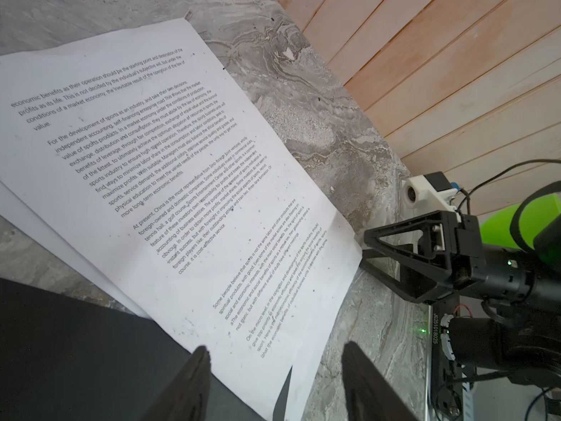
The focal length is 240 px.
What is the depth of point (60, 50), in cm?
17.8
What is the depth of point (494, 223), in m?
0.381
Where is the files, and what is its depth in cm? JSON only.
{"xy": [162, 184], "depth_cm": 19.5}
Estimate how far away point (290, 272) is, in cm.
24.4
